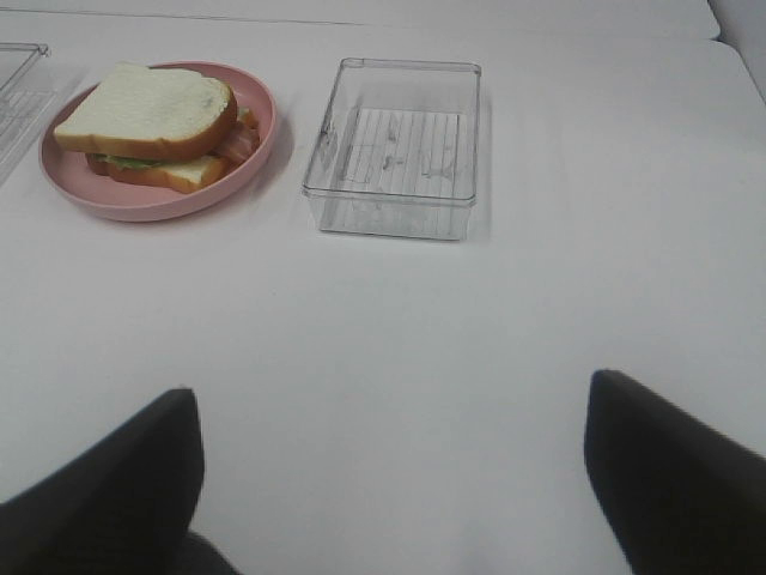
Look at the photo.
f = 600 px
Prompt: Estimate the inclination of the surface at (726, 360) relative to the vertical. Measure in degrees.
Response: 90

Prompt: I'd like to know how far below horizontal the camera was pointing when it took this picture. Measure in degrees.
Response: 52

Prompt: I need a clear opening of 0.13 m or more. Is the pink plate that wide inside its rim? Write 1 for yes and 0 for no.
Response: 1

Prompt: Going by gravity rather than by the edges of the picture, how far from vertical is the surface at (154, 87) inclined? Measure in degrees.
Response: 89

